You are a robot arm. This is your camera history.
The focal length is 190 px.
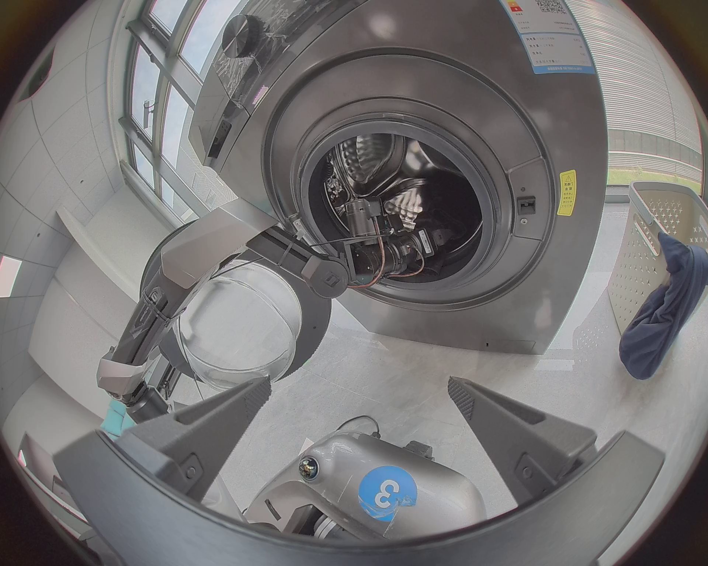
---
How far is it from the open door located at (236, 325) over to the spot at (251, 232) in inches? 10.2 inches
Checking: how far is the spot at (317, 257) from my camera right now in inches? 9.6 inches
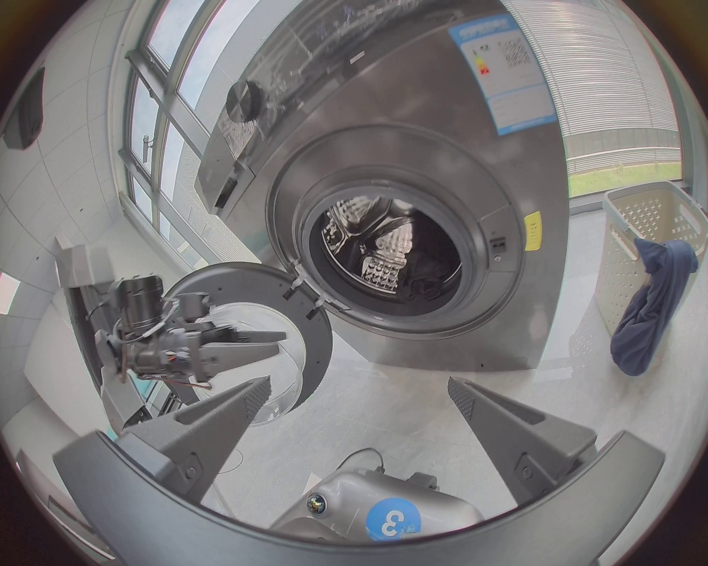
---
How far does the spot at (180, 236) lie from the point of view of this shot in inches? 82.3 inches
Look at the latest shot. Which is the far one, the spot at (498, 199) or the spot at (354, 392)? the spot at (354, 392)
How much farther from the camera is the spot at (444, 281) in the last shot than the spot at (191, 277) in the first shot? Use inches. 8.2 inches
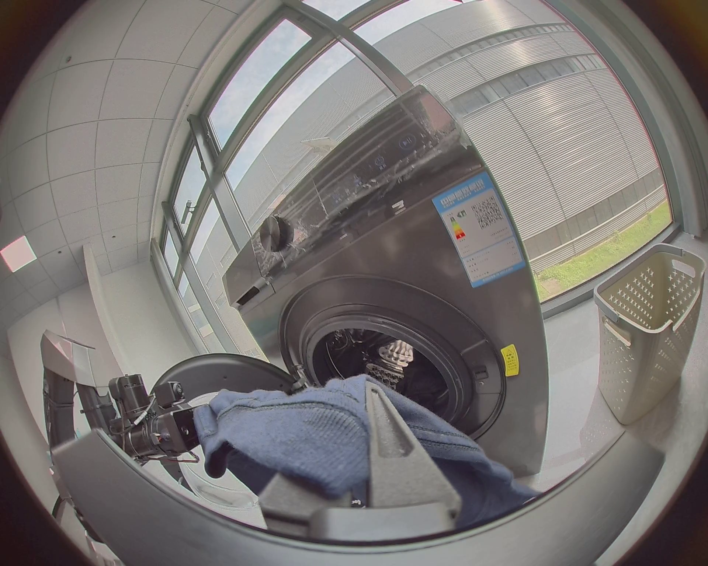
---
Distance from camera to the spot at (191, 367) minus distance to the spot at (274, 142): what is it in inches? -30.5 inches
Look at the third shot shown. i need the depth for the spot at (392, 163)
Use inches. 7.3 inches
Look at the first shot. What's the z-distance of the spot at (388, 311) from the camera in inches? 20.2 inches
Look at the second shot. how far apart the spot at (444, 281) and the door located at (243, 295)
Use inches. 16.8 inches
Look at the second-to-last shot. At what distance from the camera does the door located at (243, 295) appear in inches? 14.4 inches
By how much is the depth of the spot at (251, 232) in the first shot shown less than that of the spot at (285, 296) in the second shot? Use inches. 8.2 inches
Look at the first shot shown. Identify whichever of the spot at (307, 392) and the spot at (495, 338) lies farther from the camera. the spot at (307, 392)
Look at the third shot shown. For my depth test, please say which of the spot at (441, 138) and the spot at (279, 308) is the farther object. the spot at (279, 308)
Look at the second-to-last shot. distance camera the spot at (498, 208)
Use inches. 7.1 inches
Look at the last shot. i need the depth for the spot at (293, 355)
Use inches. 16.5 inches
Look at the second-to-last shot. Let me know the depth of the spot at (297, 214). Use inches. 12.1 inches
